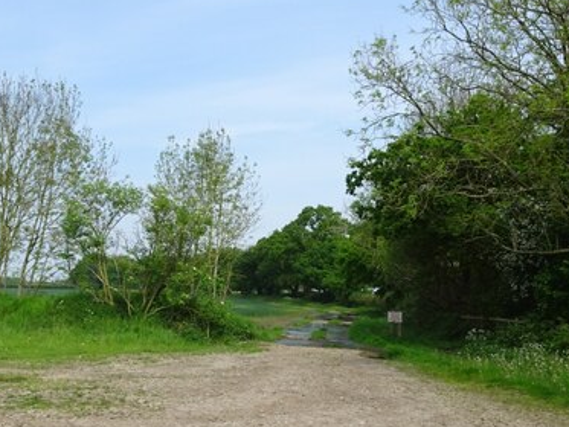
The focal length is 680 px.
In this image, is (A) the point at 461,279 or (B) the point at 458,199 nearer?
(B) the point at 458,199

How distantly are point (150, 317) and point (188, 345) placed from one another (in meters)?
1.93

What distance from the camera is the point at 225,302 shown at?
2380cm

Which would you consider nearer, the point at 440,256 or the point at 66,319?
the point at 66,319

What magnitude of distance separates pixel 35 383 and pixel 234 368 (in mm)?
4847

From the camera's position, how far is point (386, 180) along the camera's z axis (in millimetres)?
21419

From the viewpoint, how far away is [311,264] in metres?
71.1

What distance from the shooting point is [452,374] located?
14.5m

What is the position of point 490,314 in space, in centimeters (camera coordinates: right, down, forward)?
(683, 337, 2264)

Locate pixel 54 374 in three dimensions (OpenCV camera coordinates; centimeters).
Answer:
(-421, 294, 1236)

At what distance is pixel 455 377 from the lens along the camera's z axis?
14096 millimetres

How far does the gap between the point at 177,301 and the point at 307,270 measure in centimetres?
4998

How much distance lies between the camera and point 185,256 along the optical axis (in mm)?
21573

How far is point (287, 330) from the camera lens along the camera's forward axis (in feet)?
104

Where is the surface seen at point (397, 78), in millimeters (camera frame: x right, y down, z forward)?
(2522, -3017, 15194)

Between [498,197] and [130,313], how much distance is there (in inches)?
448

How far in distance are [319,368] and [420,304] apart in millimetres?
12834

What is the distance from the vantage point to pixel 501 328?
19.8 meters

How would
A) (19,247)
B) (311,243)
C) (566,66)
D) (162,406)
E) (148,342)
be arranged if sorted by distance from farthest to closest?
1. (311,243)
2. (19,247)
3. (148,342)
4. (566,66)
5. (162,406)

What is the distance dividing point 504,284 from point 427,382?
999cm

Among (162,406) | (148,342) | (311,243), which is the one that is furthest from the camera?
(311,243)

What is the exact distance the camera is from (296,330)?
32.7 meters

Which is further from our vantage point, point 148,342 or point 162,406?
point 148,342
